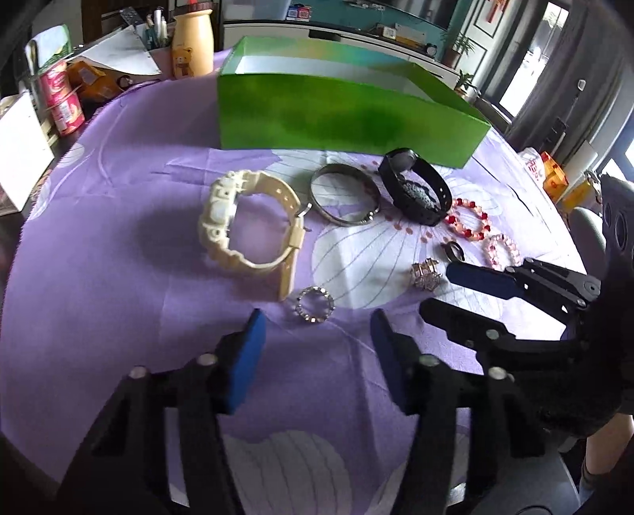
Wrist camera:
i need the depth for the spot at (203, 158)
18.1 centimetres
i need the depth for the spot at (508, 345)
8.1 centimetres
i need the depth for the spot at (351, 124)
19.0 centimetres
i need the depth for the spot at (445, 145)
21.8 centimetres
